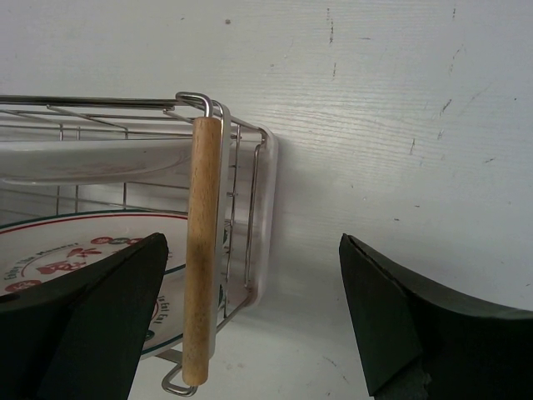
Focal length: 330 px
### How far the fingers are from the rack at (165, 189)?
Right now, the rack is 24.7 cm from the gripper tips.

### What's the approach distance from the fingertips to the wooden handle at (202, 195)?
The gripper's remaining advance to be level with the wooden handle is 2.7 cm.

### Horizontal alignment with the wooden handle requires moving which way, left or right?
Horizontally, the wooden handle is offset from the gripper to the left.

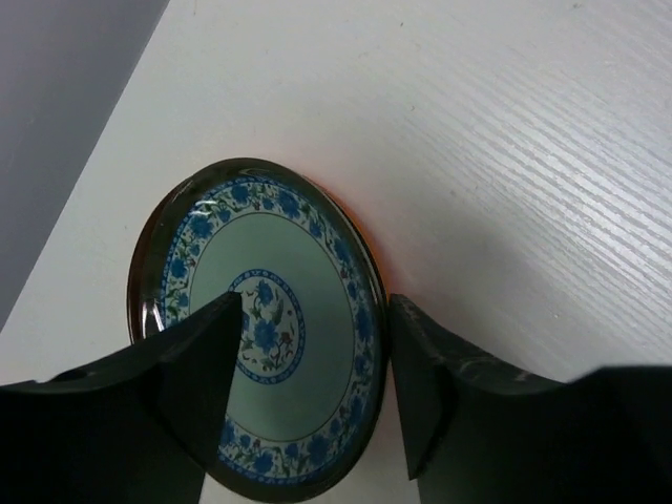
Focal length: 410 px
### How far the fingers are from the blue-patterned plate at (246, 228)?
Right now, the blue-patterned plate is 6.2 cm from the gripper tips.

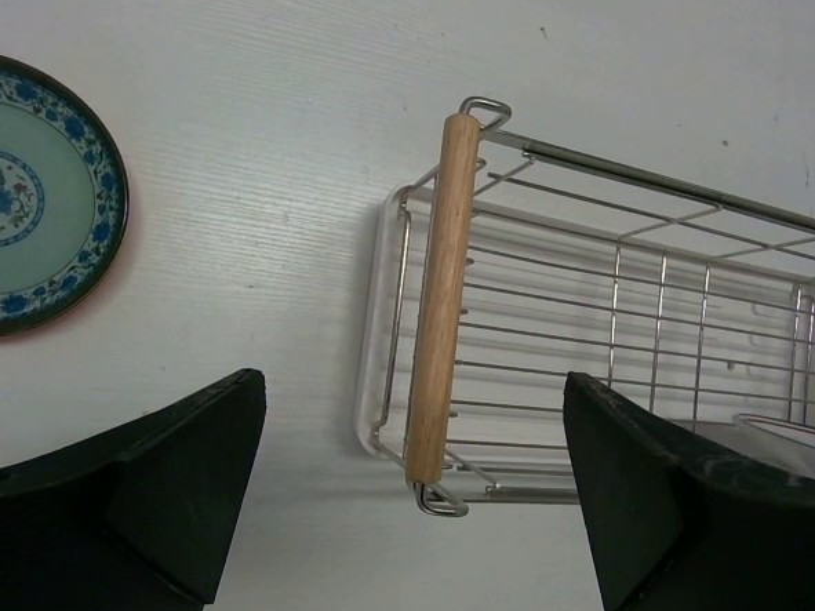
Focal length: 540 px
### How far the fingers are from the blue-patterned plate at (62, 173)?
Right now, the blue-patterned plate at (62, 173) is 27.5 cm from the gripper tips.

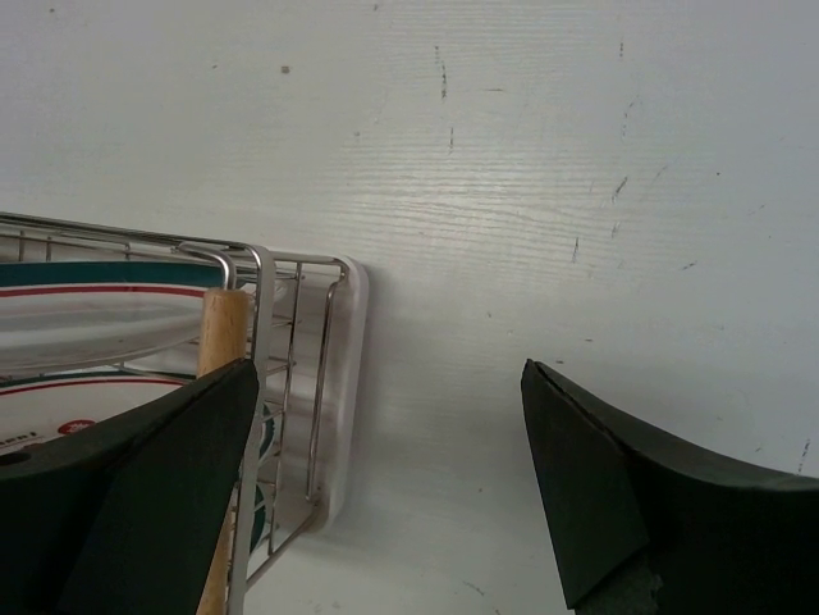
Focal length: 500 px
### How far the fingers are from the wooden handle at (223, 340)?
Right now, the wooden handle at (223, 340) is 5.5 cm from the gripper tips.

